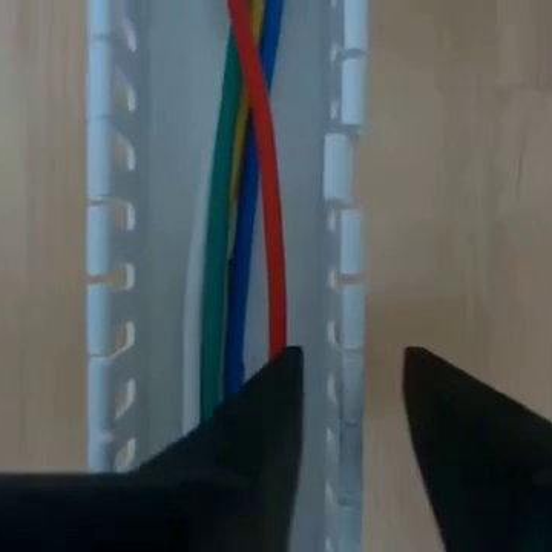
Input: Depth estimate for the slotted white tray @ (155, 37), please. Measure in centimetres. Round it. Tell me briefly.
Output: 13cm from the camera.
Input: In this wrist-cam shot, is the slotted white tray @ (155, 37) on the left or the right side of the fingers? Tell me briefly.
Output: Easy: left.
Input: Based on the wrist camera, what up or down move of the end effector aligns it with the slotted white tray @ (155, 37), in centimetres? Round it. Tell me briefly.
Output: Offset is 7cm up.
